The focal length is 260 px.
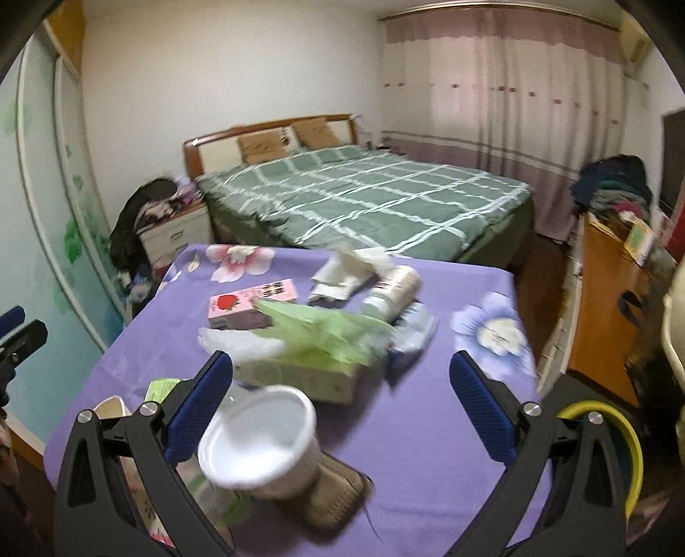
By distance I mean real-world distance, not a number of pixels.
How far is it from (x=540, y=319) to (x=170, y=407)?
181.3 centimetres

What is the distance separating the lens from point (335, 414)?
9.41 inches

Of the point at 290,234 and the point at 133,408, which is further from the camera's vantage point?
the point at 290,234

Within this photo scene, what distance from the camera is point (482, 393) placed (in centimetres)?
8.2

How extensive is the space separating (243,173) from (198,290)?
179.0 centimetres

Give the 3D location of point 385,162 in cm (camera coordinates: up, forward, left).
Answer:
(106.4, 219.3, -41.9)

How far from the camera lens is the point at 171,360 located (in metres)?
0.298

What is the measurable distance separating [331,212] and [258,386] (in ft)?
3.342

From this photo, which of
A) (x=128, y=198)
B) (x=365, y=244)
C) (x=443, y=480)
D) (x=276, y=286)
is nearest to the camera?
(x=443, y=480)

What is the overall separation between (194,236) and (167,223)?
0.259m

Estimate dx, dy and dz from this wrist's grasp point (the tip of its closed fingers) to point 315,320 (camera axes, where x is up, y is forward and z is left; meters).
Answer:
(0.004, 0.082, 0.021)

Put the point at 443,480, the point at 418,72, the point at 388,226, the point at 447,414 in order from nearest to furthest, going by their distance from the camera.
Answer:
1. the point at 443,480
2. the point at 447,414
3. the point at 388,226
4. the point at 418,72

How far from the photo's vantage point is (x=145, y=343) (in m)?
0.323

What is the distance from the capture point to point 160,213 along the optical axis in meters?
1.588

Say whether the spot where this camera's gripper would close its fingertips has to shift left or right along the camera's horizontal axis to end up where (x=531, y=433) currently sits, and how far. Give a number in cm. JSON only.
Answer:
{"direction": "right", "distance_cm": 5.6}

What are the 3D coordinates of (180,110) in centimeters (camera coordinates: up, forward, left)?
(149.5, 163.8, 139.8)

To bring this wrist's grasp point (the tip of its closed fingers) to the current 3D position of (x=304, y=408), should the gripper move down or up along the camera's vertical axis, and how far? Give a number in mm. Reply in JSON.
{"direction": "down", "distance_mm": 54}

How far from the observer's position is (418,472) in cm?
18.0

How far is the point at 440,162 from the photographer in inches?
109.38

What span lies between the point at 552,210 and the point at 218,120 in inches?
131.60

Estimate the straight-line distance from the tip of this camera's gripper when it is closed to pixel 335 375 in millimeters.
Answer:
95

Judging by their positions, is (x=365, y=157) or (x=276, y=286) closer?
(x=276, y=286)

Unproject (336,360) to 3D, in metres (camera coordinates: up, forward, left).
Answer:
(-0.069, 0.222, 0.003)

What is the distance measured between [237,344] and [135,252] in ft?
6.692

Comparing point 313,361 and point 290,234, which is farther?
point 290,234

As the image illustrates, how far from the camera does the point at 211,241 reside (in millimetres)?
1972

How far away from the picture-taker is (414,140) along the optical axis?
2.900m
